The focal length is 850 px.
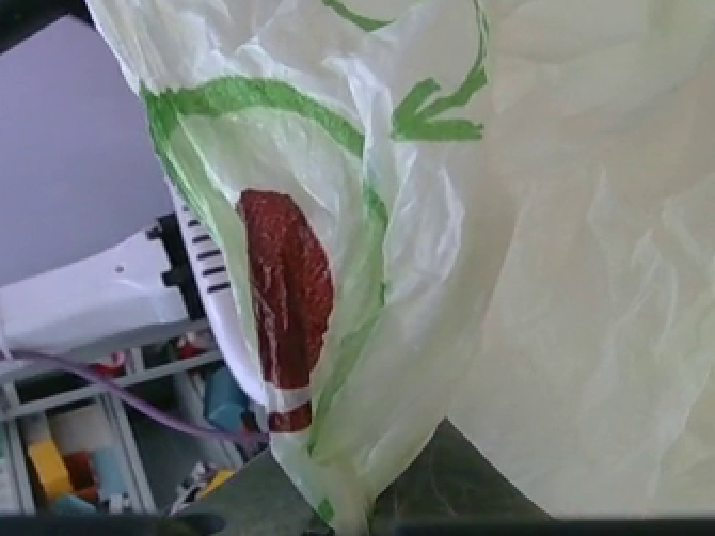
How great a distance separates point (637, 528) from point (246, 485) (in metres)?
0.059

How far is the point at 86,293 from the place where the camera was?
25.58 inches

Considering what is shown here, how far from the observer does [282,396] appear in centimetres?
9.6

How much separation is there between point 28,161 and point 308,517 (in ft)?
2.999

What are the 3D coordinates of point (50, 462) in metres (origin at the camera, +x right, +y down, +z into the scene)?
(-0.924, 0.585, 2.620)

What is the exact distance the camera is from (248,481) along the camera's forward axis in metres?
0.088

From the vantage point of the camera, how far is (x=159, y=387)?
2.740m

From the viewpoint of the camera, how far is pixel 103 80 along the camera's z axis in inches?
35.06

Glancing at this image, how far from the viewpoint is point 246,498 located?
0.083 metres

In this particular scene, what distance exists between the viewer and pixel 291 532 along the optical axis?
0.072m

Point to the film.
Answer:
[690,161]

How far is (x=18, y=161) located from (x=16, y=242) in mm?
107

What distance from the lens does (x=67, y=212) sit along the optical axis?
972mm

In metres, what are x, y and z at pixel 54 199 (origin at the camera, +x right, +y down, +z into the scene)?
(-0.333, -0.076, 0.954)
